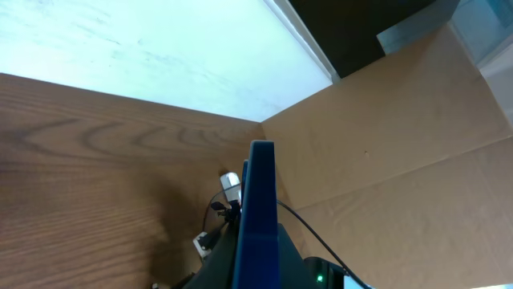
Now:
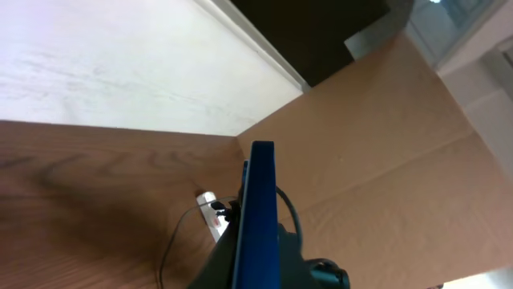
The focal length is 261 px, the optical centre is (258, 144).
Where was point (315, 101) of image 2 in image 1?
[345, 92]
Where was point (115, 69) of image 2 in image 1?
[158, 41]
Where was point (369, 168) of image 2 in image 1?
[395, 166]
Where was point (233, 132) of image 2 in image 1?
[259, 118]
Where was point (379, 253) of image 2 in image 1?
[396, 252]
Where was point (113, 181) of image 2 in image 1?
[145, 151]
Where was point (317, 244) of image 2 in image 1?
[333, 237]
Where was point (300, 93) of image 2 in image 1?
[330, 83]
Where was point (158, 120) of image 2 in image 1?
[189, 98]
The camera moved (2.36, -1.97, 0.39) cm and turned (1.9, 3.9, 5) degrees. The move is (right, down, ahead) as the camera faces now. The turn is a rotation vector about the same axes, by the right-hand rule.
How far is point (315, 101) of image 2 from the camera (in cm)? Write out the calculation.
In image 1: (345, 92)
Lens distortion: small
With the camera's turn undone = (345, 92) rotated by (-1.9, -3.9, -5) degrees = (321, 95)
Disparity in x = 321 - 315 = 6 px, too small to triangulate
Depth by eye ~ 101.8 cm
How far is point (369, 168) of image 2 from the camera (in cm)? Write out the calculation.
In image 1: (395, 166)
Lens distortion: small
With the camera's turn undone = (395, 166) rotated by (-1.9, -3.9, -5) degrees = (375, 163)
Disparity in x = 375 - 369 = 6 px, too small to triangulate
Depth by eye ~ 93.5 cm
